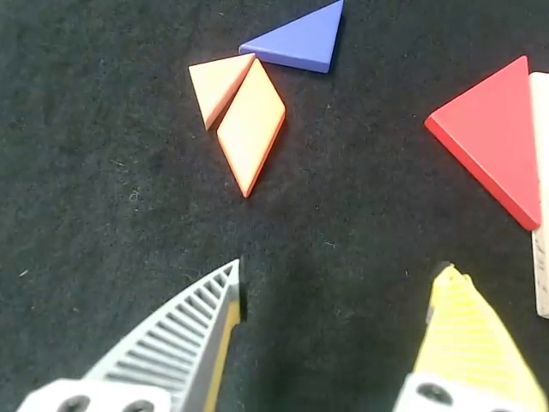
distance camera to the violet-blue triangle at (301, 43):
20.6 cm
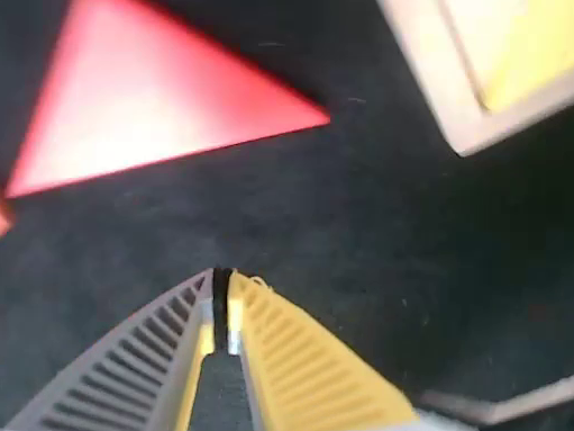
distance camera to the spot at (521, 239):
19.5 cm
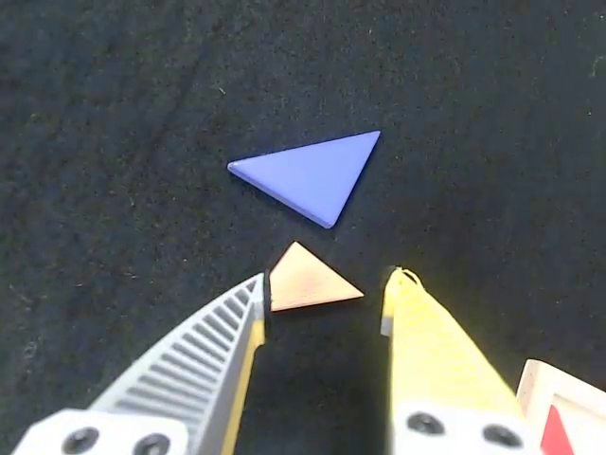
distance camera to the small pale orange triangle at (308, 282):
17.5 cm
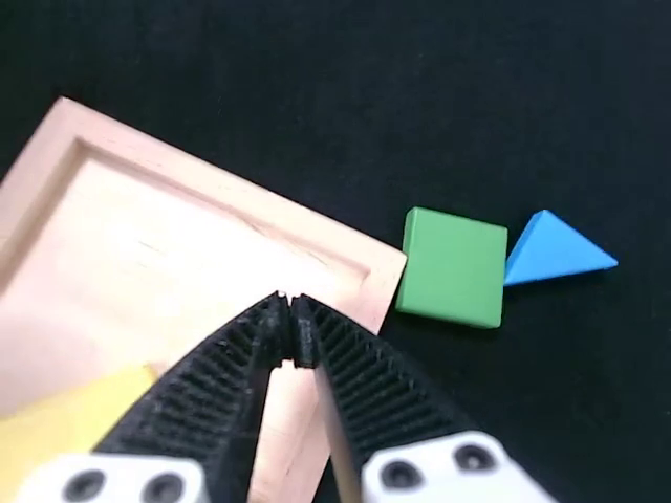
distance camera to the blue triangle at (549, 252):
17.1 cm
